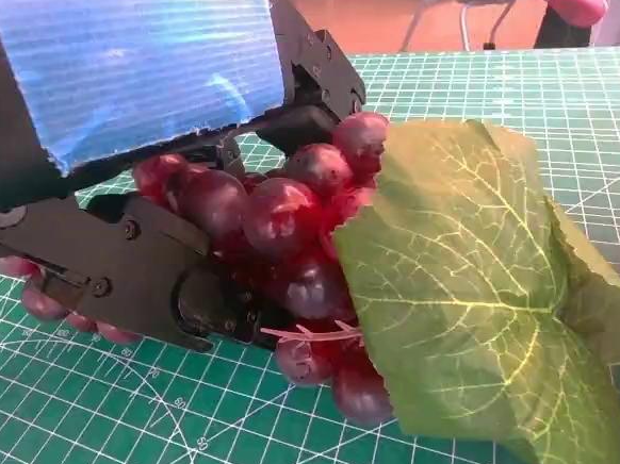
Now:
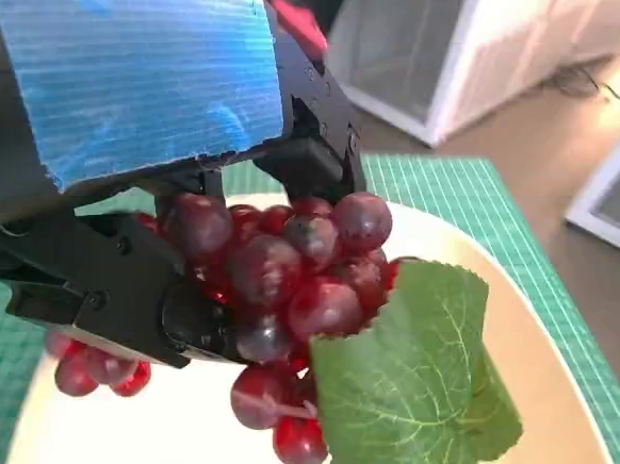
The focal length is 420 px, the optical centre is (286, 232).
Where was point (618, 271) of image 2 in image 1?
out of view
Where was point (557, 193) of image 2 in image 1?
out of view
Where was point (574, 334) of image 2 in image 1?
out of view
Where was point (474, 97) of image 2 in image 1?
out of view
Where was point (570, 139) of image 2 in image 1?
out of view
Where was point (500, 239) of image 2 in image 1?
out of view
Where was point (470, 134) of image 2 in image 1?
out of view
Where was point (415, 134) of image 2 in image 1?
out of view
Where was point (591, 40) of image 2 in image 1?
out of view
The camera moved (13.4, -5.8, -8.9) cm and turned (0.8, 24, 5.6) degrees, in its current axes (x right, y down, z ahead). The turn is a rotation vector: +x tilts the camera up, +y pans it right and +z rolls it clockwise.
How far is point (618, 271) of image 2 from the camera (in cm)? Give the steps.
Same point in image 1: out of view, so can't triangulate
Estimated depth ≈ 129.7 cm
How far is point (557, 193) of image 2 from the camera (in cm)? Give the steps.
Same point in image 1: out of view, so can't triangulate
Estimated depth ≈ 157.9 cm
